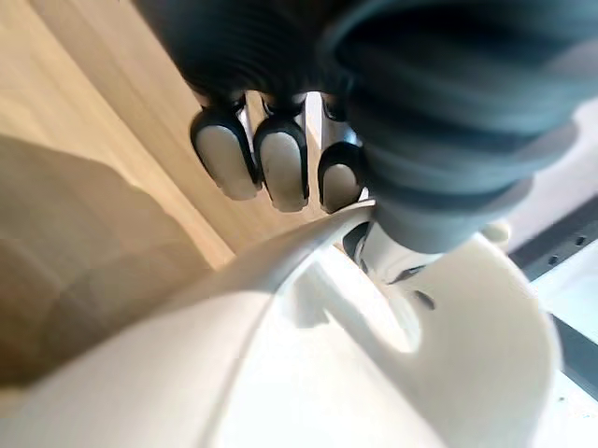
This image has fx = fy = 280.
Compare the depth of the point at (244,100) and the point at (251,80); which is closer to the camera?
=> The point at (251,80).
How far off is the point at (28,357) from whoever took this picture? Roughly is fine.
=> Approx. 8 cm.
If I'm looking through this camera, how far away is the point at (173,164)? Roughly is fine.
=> Approx. 12 cm.
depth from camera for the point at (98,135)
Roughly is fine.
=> Approx. 10 cm.
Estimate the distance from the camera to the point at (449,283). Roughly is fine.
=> Approx. 15 cm.
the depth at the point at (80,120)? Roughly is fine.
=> Approx. 10 cm.
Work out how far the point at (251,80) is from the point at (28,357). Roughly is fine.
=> Approx. 10 cm.
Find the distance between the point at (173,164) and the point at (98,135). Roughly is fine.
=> Approx. 3 cm.
